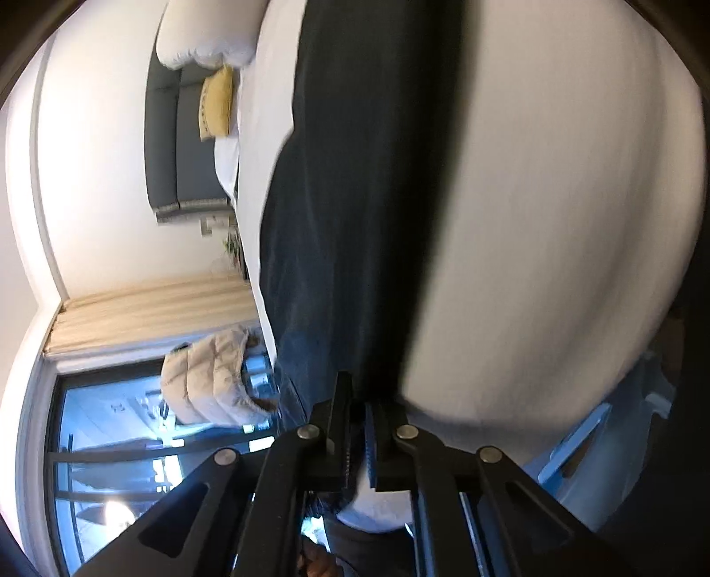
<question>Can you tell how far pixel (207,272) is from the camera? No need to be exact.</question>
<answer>81 inches from the camera.</answer>
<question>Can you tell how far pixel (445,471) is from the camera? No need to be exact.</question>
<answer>2 inches from the camera.</answer>
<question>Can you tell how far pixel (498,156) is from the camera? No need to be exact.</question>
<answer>2 inches from the camera.</answer>
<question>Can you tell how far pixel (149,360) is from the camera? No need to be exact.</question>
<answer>62 inches from the camera.</answer>
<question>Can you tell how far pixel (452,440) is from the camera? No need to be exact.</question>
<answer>4 inches from the camera.</answer>
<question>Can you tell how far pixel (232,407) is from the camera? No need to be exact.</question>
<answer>45 inches from the camera.</answer>
